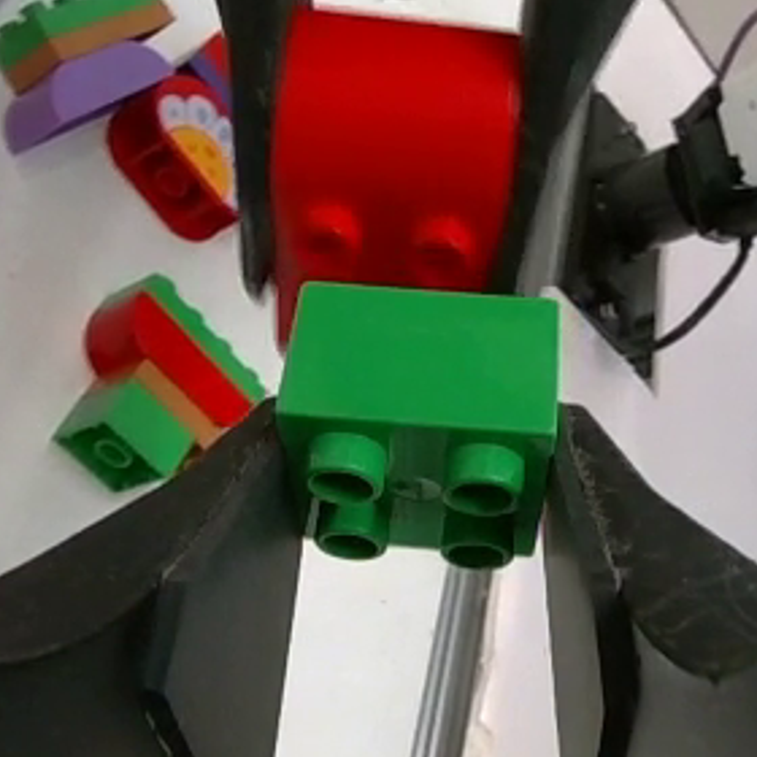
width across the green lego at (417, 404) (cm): 3.1
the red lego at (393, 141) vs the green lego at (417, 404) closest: green lego
